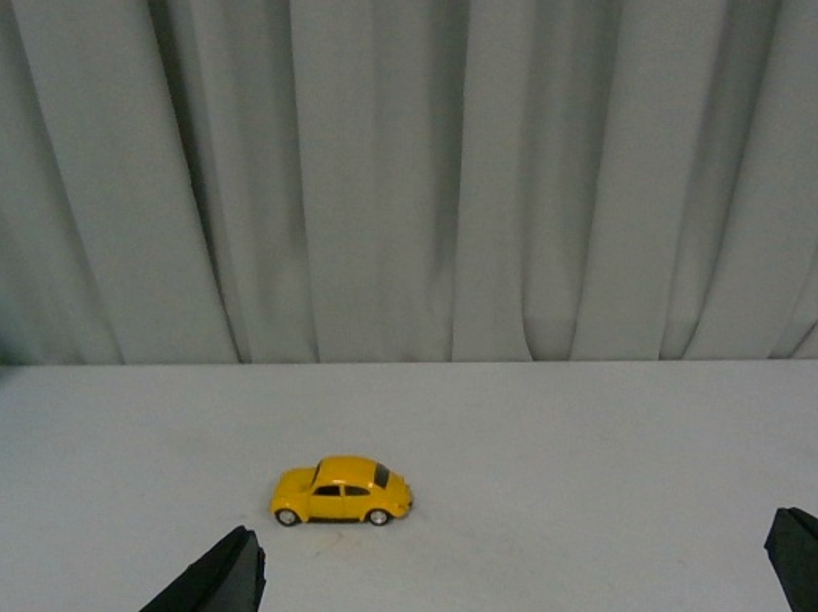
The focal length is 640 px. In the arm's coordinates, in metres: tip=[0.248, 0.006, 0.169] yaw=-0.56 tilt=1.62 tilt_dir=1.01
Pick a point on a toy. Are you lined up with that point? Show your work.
Toy: pixel (349, 488)
Where the gripper would land, going straight down: below the picture
Gap right in the picture ≈ -0.075 m
Gap up in the picture ≈ 0.288 m
Picture right, in the arm's axes = (cos(yaw), sin(yaw)) = (cos(-0.56), sin(-0.56)) = (0.847, -0.531)
Picture up, in the arm's axes = (-sin(yaw), cos(yaw)) = (0.531, 0.847)
Move = gap right * picture right + gap up * picture up = -0.075 * (0.847, -0.531) + 0.288 * (0.531, 0.847) = (0.089, 0.284) m
New position = tip + move = (0.248, 0.006) + (0.089, 0.284) = (0.337, 0.290) m
Distance to move = sqrt(0.089^2 + 0.284^2) = 0.298 m
Lined up (within 0.02 m)? 0.298 >= 0.02, so no
